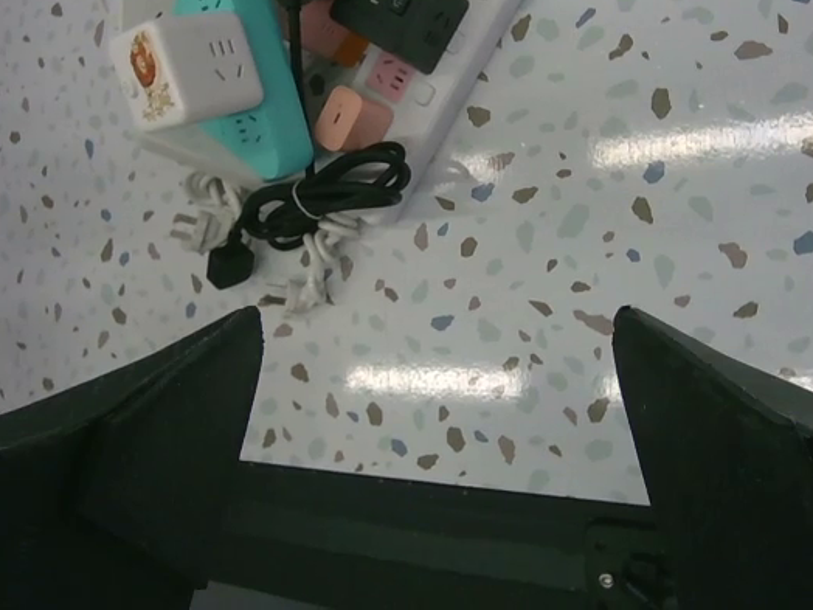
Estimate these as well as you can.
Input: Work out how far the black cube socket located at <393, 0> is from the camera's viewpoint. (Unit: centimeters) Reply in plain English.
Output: Close to 37.8 cm.
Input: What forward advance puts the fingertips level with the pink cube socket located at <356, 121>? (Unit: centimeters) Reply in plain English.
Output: 24.6 cm from the fingertips.
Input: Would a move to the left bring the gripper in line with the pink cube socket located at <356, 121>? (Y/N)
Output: Y
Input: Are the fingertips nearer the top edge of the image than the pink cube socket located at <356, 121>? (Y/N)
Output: N.
